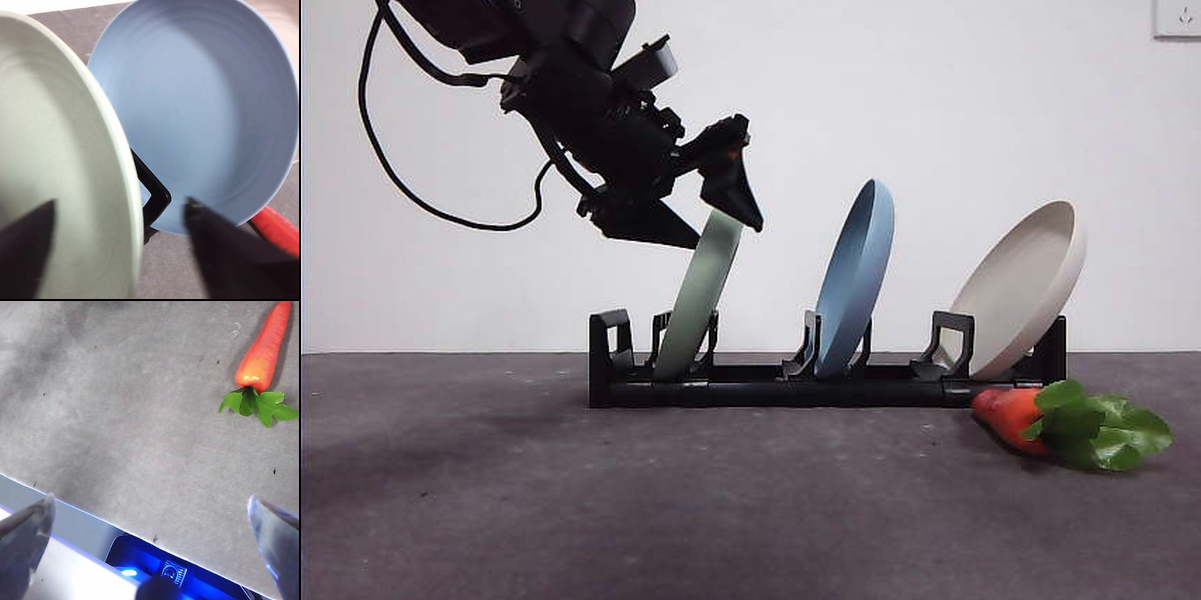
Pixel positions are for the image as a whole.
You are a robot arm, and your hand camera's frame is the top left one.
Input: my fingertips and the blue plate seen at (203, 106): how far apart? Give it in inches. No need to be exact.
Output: 6 in
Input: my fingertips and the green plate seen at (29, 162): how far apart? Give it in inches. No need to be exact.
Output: 3 in
